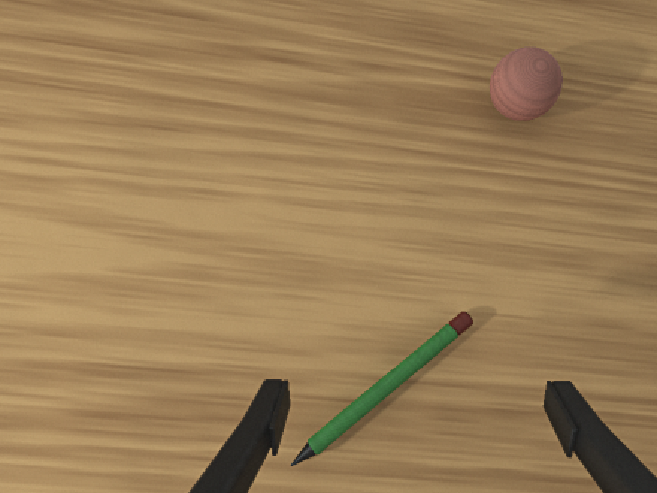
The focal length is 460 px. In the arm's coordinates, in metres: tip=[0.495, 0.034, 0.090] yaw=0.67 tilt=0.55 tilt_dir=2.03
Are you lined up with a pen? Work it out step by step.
Pen: at (384, 387)
Going straight down, the gripper lands at: (381, 369)
Gap right in the image: about 0.001 m
Gap up in the image: about -0.007 m
Image right, in the arm's axes = (cos(yaw), sin(yaw)) = (cos(0.67), sin(0.67)) = (0.784, 0.621)
Image up, in the arm's axes = (-sin(yaw), cos(yaw)) = (-0.621, 0.784)
Move = gap right * image right + gap up * image up = 0.001 * (0.784, 0.621) + (-0.007) * (-0.621, 0.784) = (0.005, -0.005) m
Goal = tip + move = (0.495, 0.034) + (0.005, -0.005) = (0.500, 0.029) m
Distance to move = sqrt(0.005^2 + (-0.005)^2) = 0.007 m
Lined up (within 0.02 m)? 0.007 < 0.02, so yes
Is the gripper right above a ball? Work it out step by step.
Ball: at (526, 84)
Going straight down, the gripper lands at: (381, 369)
Gap right in the image: about 0.064 m
Gap up in the image: about 0.131 m
Image right, in the arm's axes = (cos(yaw), sin(yaw)) = (cos(0.67), sin(0.67)) = (0.784, 0.621)
Image up, in the arm's axes = (-sin(yaw), cos(yaw)) = (-0.621, 0.784)
Move = gap right * image right + gap up * image up = 0.064 * (0.784, 0.621) + 0.131 * (-0.621, 0.784) = (-0.031, 0.142) m
Goal = tip + move = (0.495, 0.034) + (-0.031, 0.142) = (0.464, 0.176) m
Distance to move = sqrt((-0.031)^2 + 0.142^2) = 0.145 m
Lined up (within 0.02 m)? 0.145 >= 0.02, so no
